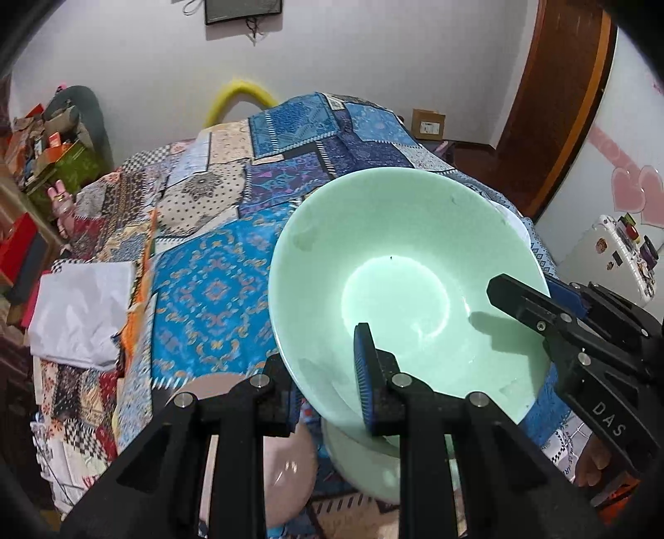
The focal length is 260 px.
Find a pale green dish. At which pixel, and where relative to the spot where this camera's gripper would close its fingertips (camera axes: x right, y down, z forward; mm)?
(365, 468), offset (31, 152, 50)

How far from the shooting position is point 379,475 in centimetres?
17.7

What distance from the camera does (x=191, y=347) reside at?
0.872 feet

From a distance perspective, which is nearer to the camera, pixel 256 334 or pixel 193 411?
pixel 193 411

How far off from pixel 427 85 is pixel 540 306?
6.232 ft

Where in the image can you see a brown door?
(552,103)

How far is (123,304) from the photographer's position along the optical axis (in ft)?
1.432

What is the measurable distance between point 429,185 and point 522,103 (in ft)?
7.663

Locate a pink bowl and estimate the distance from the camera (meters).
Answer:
(290,456), 0.171 meters

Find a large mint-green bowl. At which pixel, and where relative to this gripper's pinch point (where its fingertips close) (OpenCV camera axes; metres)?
(399,266), offset (0.042, -0.036, 0.025)

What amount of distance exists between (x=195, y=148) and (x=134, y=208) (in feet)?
1.007

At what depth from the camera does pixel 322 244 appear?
12.7 centimetres

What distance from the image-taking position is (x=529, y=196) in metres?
1.549

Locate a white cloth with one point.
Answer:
(78, 311)

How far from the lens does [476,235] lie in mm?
141

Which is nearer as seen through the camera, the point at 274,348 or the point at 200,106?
the point at 274,348

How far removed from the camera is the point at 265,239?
0.366 meters

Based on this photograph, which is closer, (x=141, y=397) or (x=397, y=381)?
(x=397, y=381)

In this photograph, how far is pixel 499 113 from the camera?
161.4 centimetres

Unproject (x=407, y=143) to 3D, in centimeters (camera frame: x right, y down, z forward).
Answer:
(22.2, -37.0, 67.1)

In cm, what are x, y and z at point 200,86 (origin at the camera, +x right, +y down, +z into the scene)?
(-75.0, -102.9, 102.0)

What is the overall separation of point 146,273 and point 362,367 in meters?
0.536
